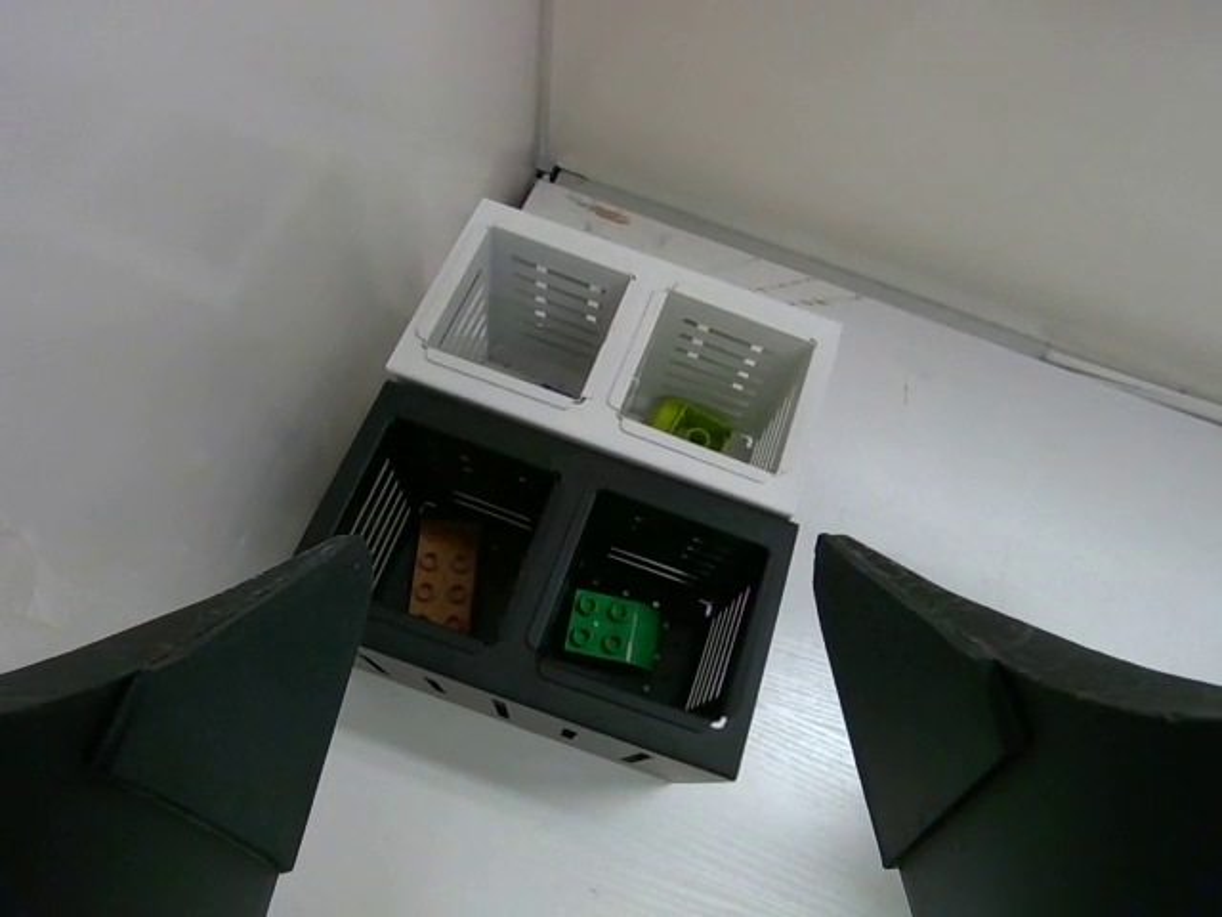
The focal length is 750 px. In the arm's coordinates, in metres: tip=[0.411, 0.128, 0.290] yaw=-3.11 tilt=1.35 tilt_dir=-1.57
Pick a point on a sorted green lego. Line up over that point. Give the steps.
Sorted green lego: at (676, 415)
Where the gripper would land: (554, 682)
Error right in the image ≈ 0.067 m
Error up in the image ≈ 0.163 m
Image right, in the arm's axes = (cos(yaw), sin(yaw)) = (cos(-3.11), sin(-3.11)) = (-1.000, -0.032)
Image up, in the arm's axes = (-sin(yaw), cos(yaw)) = (0.032, -1.000)
Move = error right · image right + error up · image up = 0.067 · (-1.000, -0.032) + 0.163 · (0.032, -1.000) = (-0.062, -0.165) m
New position = tip + move = (0.411, 0.128) + (-0.062, -0.165) = (0.349, -0.037) m
Distance to move = √((-0.062)² + (-0.165)²) = 0.176 m
Lined up already (within 0.02 m)? 0.176 ≥ 0.02, so no
